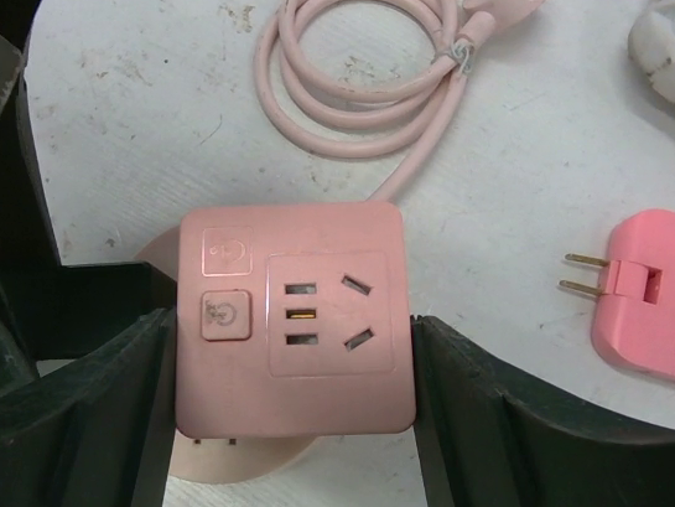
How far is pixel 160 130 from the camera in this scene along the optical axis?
250 millimetres

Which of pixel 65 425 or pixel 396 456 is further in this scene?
pixel 396 456

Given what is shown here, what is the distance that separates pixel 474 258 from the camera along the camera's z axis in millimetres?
236

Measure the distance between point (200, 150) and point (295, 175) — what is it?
0.153 ft

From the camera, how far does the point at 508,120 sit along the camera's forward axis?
250 millimetres

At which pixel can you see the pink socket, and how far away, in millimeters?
(290,273), 136 millimeters

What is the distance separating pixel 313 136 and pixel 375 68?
1.82 inches

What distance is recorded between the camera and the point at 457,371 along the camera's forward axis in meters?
0.10

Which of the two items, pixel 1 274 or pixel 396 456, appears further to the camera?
pixel 396 456

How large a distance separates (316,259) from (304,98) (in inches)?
5.39

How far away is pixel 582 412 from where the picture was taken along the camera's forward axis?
0.08m

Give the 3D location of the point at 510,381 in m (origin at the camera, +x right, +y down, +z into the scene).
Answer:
(0.030, 0.022, 0.095)

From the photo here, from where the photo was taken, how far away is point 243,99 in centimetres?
25.4

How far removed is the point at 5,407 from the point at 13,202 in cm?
9.6

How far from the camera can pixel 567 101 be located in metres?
0.25

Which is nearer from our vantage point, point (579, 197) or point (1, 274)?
point (1, 274)

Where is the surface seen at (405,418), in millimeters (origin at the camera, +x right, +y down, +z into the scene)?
(16, 39, 129)

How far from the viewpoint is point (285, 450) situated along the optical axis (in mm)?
211
